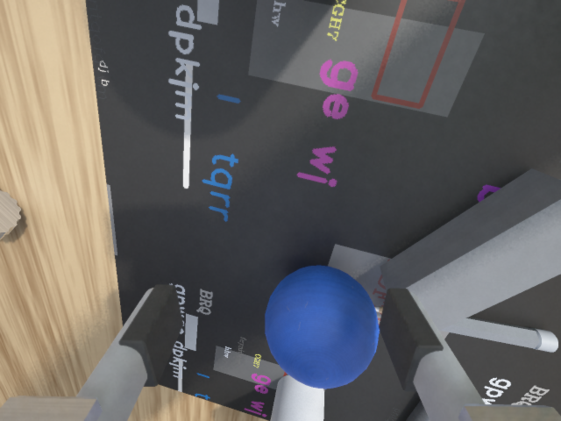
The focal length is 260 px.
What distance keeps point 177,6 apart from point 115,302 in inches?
7.94

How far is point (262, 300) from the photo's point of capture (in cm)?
17.5

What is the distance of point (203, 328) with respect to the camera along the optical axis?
0.20m

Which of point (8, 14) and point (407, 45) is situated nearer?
point (407, 45)

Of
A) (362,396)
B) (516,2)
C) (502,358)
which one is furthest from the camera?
(362,396)

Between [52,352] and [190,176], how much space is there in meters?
0.25

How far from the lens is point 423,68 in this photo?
10.7 centimetres

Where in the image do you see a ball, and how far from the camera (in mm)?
(322,326), 109 mm

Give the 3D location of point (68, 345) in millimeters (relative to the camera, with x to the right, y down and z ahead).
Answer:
(-195, 124, 243)

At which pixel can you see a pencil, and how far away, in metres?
(502, 332), 0.141 metres

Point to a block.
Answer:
(485,252)

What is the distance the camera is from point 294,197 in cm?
14.1

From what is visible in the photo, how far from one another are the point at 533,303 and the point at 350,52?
159mm

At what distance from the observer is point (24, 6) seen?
127 millimetres

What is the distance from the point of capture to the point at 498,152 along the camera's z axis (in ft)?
0.38

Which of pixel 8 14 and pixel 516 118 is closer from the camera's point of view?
pixel 516 118

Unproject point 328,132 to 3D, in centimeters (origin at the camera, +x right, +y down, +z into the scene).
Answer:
(2.2, -3.7, 12.4)

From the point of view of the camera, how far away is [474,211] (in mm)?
122

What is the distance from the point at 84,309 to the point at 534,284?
290 millimetres

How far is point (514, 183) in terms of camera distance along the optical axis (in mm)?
116
